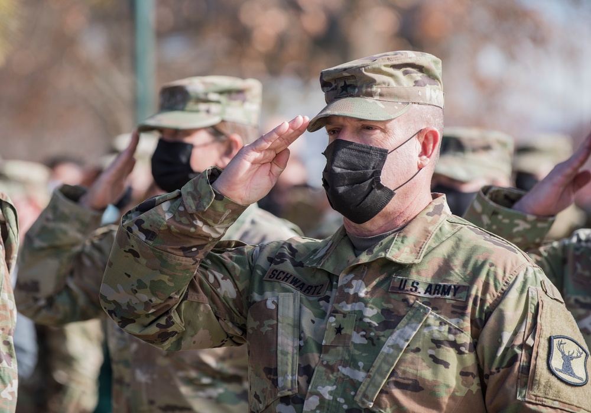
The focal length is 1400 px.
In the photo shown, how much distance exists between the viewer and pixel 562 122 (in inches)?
1281

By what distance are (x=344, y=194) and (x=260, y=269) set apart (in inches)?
20.7

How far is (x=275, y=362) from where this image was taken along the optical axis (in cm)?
494

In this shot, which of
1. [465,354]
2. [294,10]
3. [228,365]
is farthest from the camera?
[294,10]

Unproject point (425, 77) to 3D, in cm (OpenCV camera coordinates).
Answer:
(48, -48, 521)

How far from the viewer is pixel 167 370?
7.05 meters

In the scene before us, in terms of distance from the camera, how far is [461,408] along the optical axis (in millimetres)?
4453

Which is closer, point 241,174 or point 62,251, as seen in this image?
point 241,174

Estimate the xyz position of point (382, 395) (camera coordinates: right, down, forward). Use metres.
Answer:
(0.28, 0.61, 4.52)

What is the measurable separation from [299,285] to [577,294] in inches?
73.1

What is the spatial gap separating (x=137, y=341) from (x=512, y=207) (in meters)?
2.04

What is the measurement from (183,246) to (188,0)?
3018cm

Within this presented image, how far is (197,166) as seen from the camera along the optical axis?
293 inches

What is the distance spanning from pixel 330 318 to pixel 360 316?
16 centimetres

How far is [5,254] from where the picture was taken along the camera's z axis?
16.7 ft

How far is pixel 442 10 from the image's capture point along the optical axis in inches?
1166

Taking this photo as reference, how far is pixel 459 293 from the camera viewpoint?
15.0 ft

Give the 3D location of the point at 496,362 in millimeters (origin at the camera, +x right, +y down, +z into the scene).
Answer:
(629, 487, 4391)

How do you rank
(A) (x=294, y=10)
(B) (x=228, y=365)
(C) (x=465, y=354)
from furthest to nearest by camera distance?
(A) (x=294, y=10) → (B) (x=228, y=365) → (C) (x=465, y=354)

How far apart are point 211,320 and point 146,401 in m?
2.03

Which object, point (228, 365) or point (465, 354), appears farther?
point (228, 365)

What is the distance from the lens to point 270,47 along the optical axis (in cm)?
3291

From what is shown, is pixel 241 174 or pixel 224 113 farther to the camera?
pixel 224 113
